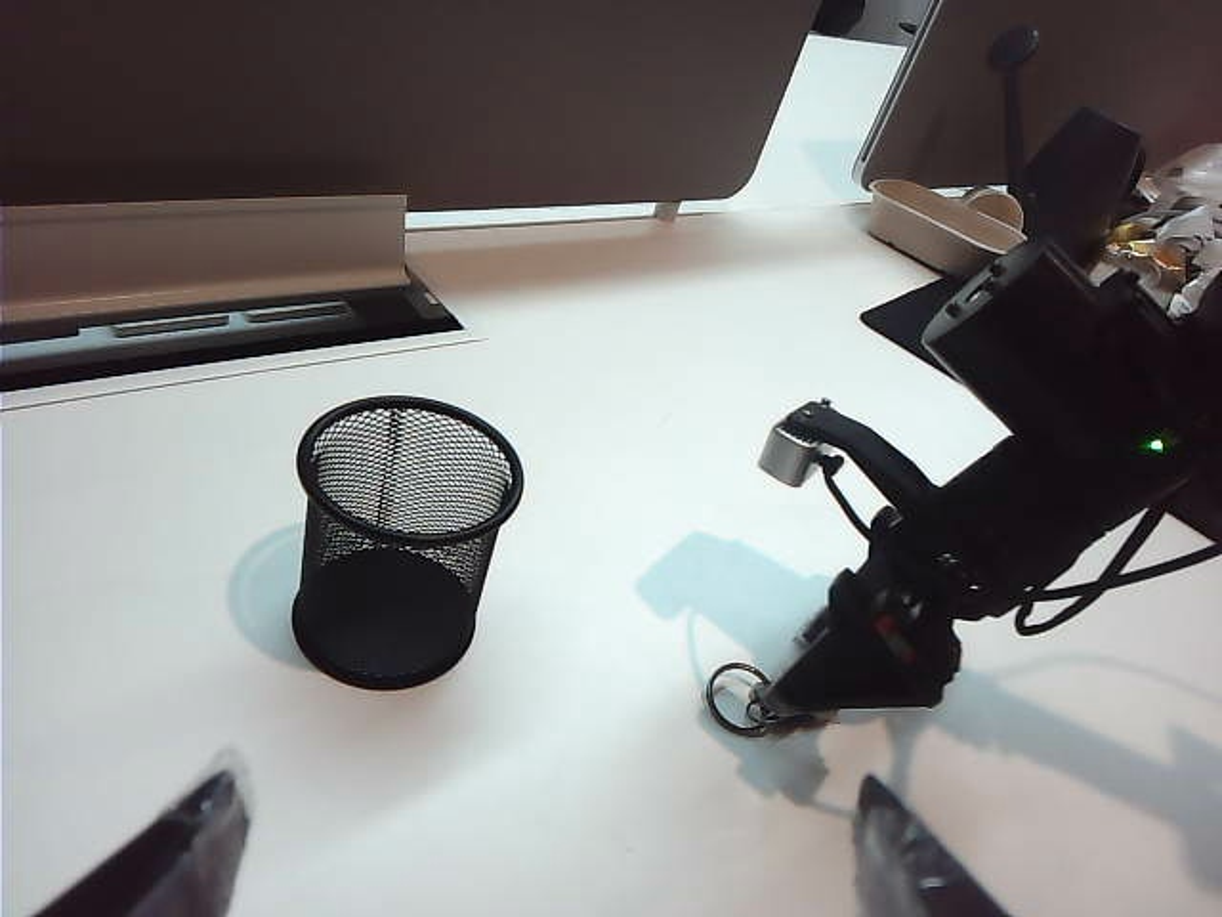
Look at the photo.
Between the basket at (403, 539) and the keys at (739, 698), the one that comes first in depth is the basket.
From the image, the width of the basket at (403, 539) is estimated at 3 in.
The basket at (403, 539) and the keys at (739, 698) sit about 8 in from each other.
